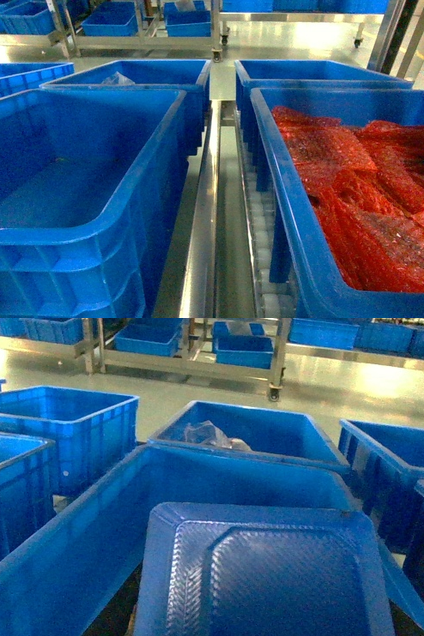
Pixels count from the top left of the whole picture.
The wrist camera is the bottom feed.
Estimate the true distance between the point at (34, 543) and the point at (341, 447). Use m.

About 0.861m.

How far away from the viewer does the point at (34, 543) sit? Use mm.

About 284mm.

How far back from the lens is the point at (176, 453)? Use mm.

About 580mm.

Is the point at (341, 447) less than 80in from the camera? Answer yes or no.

Yes.

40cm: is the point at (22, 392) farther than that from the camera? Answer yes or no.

Yes.

